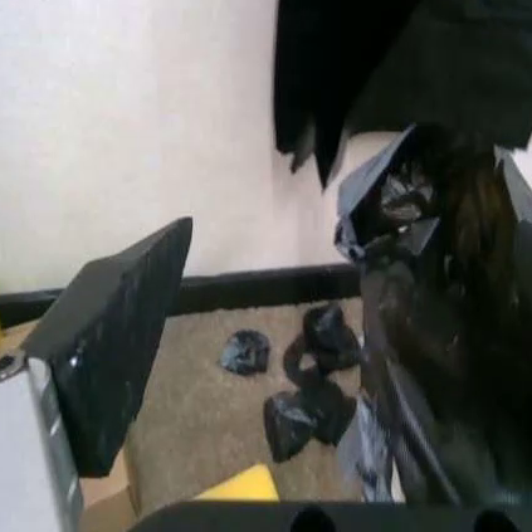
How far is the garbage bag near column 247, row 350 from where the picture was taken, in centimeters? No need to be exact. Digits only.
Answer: 54
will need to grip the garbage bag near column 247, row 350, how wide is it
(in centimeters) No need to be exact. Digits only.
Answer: 6
